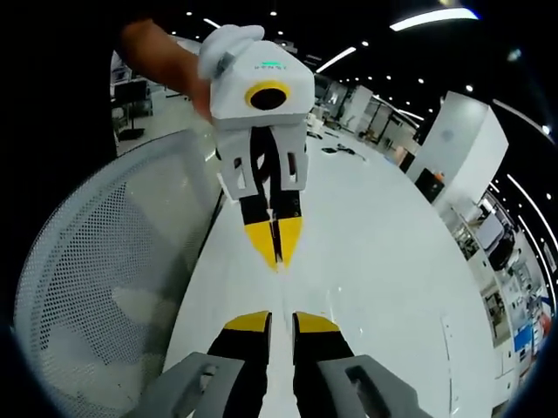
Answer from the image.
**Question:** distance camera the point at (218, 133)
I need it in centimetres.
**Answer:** Approx. 12.9 centimetres.

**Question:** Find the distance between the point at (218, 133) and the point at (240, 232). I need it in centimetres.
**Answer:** Approx. 20.6 centimetres.

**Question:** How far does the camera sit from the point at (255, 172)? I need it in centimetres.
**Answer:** Approx. 15.8 centimetres.

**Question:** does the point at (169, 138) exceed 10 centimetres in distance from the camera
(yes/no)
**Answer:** Yes.

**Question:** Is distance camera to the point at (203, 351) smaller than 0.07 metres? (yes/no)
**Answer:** No.

